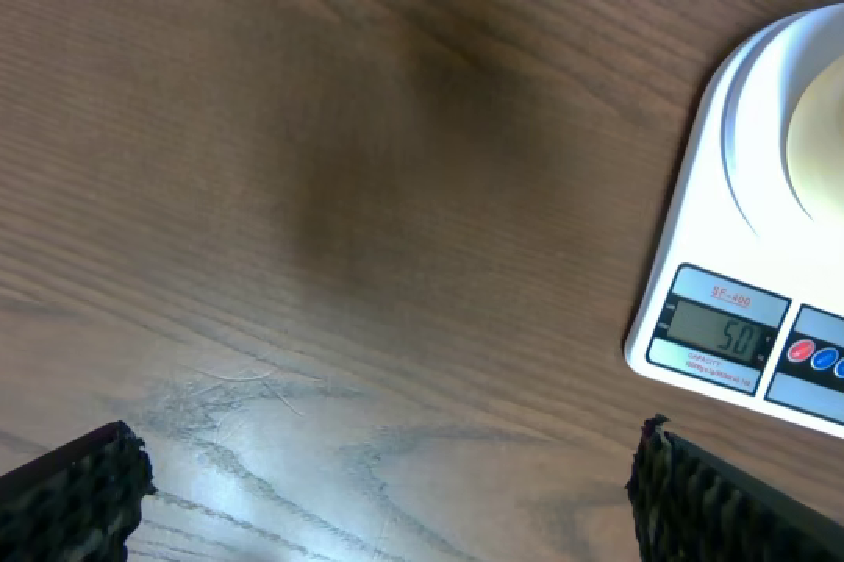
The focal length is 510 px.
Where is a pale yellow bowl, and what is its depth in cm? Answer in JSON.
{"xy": [832, 188], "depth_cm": 23.0}
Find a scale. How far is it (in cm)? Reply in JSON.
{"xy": [758, 330], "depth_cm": 26.6}
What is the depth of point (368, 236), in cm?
26.3
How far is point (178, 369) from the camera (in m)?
0.251
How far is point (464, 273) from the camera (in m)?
0.268
